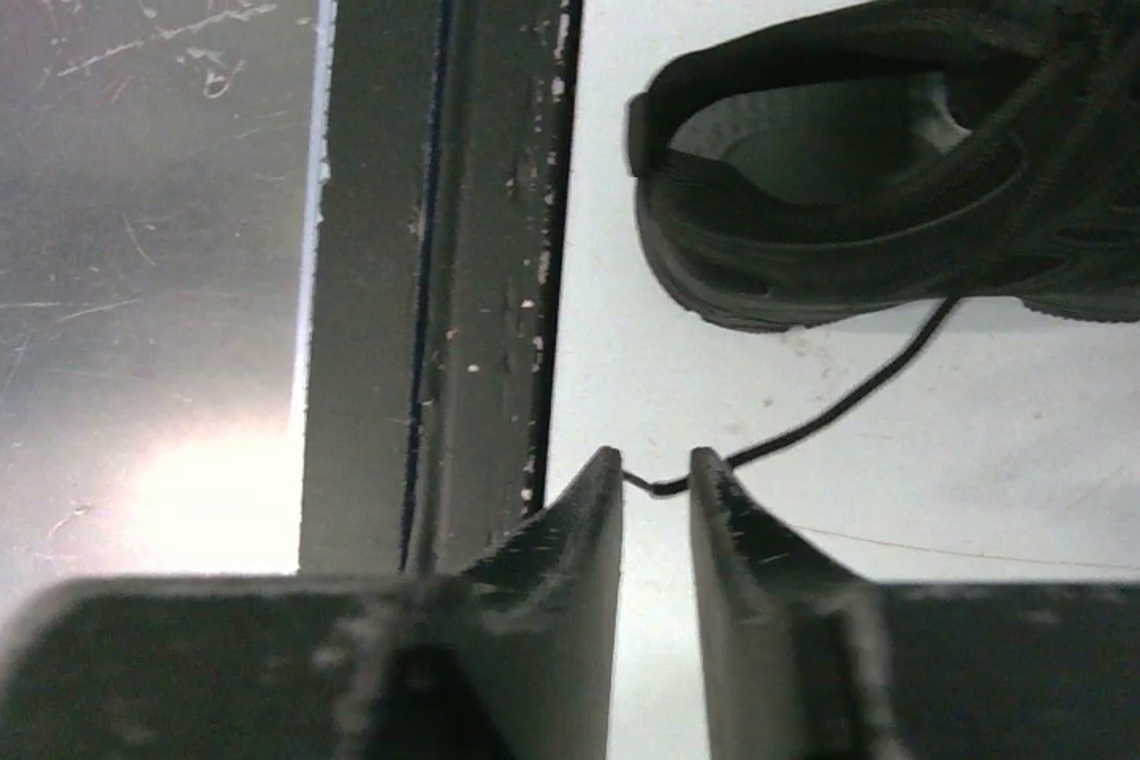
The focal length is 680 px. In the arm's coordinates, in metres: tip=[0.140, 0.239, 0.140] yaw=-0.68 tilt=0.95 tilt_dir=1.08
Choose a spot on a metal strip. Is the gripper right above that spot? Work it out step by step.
Metal strip: at (140, 317)
Spot straight below the gripper: (743, 435)
Error right in the image ≈ -0.315 m
Error up in the image ≈ 0.063 m
Image right, in the arm's axes = (cos(yaw), sin(yaw)) = (cos(-0.68), sin(-0.68)) = (0.778, -0.629)
Image up, in the arm's axes = (-sin(yaw), cos(yaw)) = (0.629, 0.778)
Move = error right * image right + error up * image up = -0.315 * (0.778, -0.629) + 0.063 * (0.629, 0.778) = (-0.205, 0.247) m
Goal = tip + move = (0.140, 0.239) + (-0.205, 0.247) = (-0.065, 0.486) m
Length of the move = sqrt((-0.205)^2 + 0.247^2) = 0.321 m
Lined up (within 0.02 m)? 0.321 >= 0.02, so no
